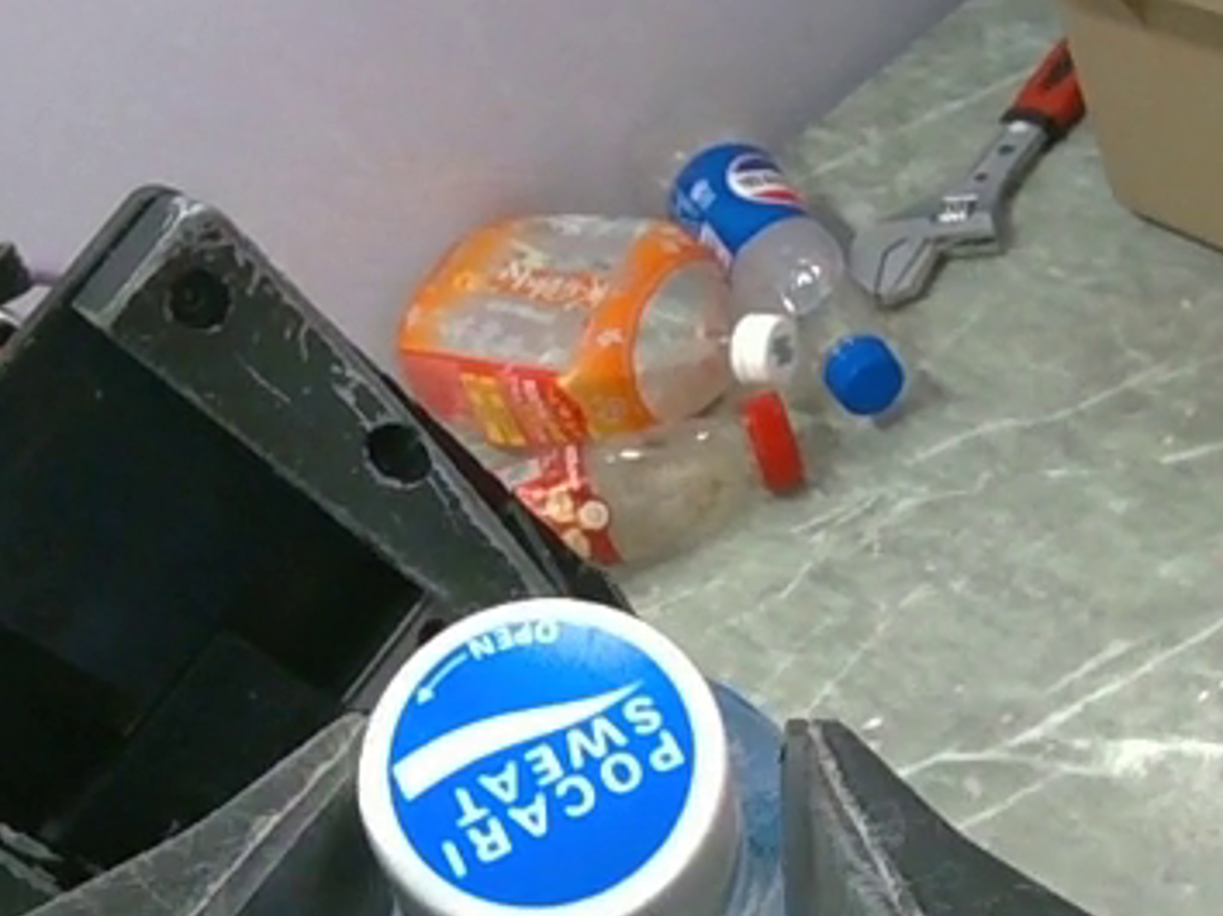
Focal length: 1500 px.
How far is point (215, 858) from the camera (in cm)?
10.4
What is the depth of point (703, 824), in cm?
11.5
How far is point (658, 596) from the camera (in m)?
0.64
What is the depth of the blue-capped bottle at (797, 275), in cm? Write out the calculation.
Actual size ≈ 5.4 cm
Endpoints: (738, 307), (842, 252)
Apparent size = √((842 - 738)² + (307 - 252)²) = 118 px
Depth = focal length × actual size / apparent size = 1500 × 5.4 / 118 = 68.6 cm
